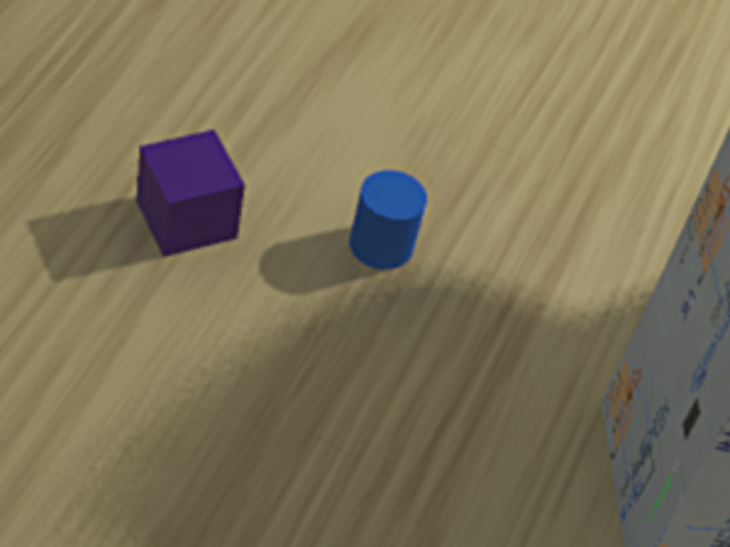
1. ok so the point at (274, 172) and the point at (257, 452), which one is further away from the camera in this shot
Tell me briefly.
Farther: the point at (274, 172)
2. the block at pixel (189, 191) further than 500 millimeters from cam
Yes.
3. Give me the range from the camera to the point at (228, 448). (in mm) Tell me briefly.
Estimated at 635 millimeters.
